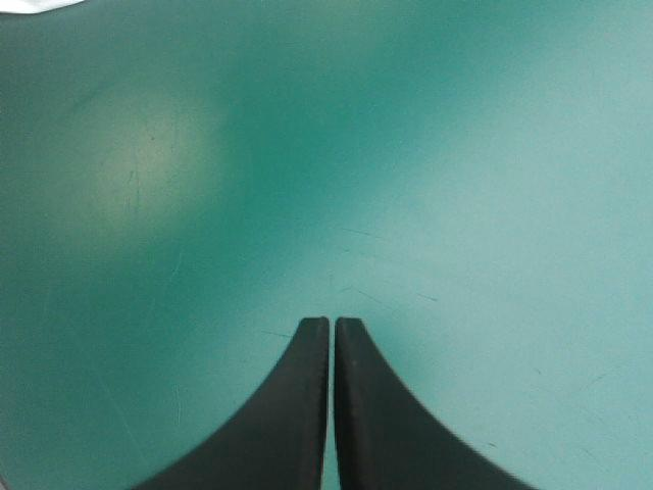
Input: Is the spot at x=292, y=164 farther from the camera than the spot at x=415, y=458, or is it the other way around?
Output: The spot at x=292, y=164
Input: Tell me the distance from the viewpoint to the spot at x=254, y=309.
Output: Approx. 13.9in
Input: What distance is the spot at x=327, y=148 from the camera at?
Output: Approx. 14.6in
